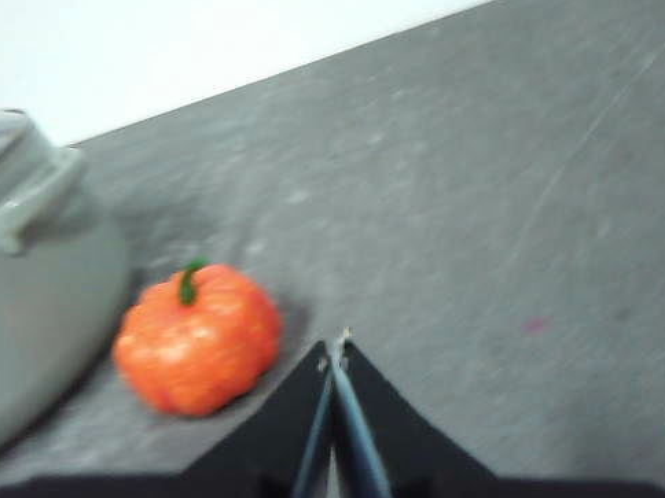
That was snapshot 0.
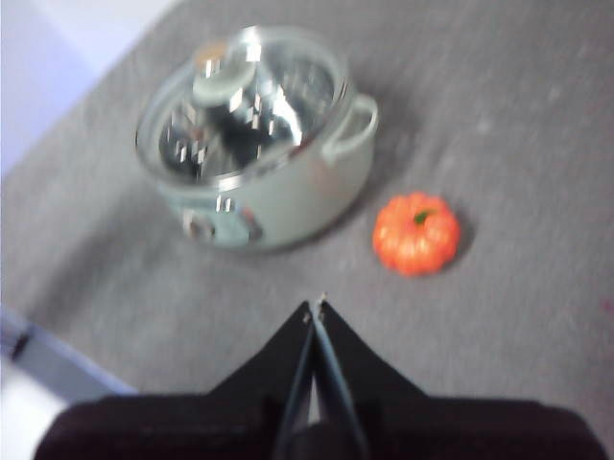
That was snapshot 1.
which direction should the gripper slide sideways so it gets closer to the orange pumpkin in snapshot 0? left
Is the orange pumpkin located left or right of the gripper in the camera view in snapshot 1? right
